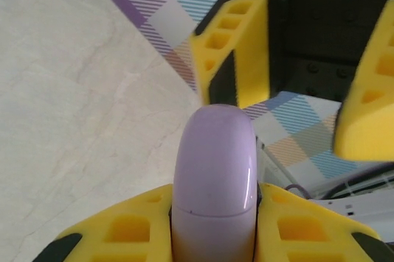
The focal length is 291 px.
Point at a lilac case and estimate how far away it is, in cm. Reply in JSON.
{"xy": [216, 181], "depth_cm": 6.1}
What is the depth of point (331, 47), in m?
0.151
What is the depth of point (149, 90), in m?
0.533
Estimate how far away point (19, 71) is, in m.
0.363
